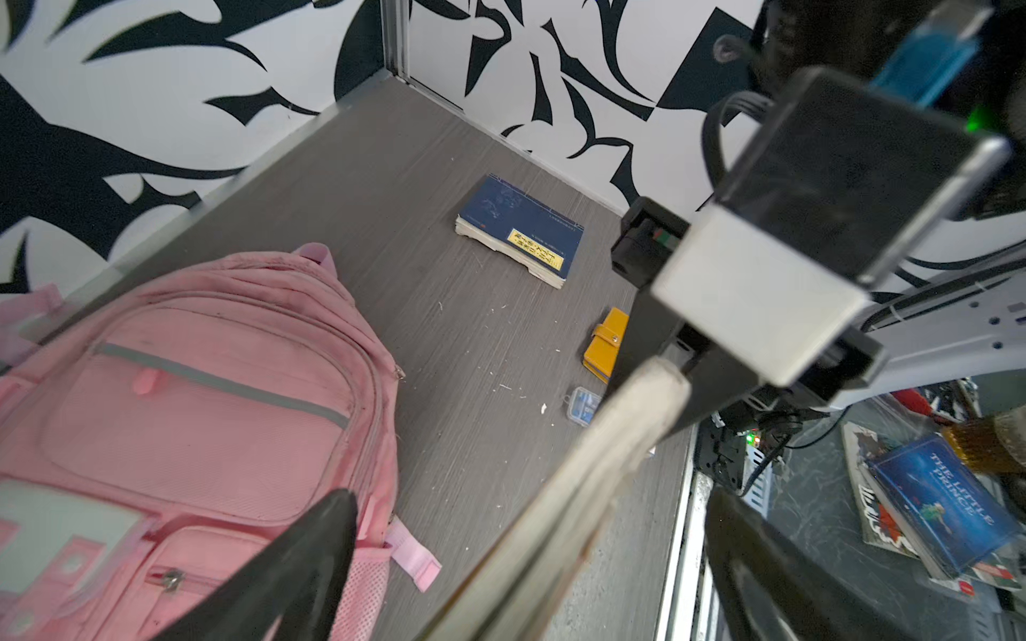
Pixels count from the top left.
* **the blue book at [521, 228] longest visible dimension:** 18.2cm
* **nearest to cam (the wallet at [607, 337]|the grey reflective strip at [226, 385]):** the grey reflective strip
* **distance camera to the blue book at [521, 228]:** 56.5cm
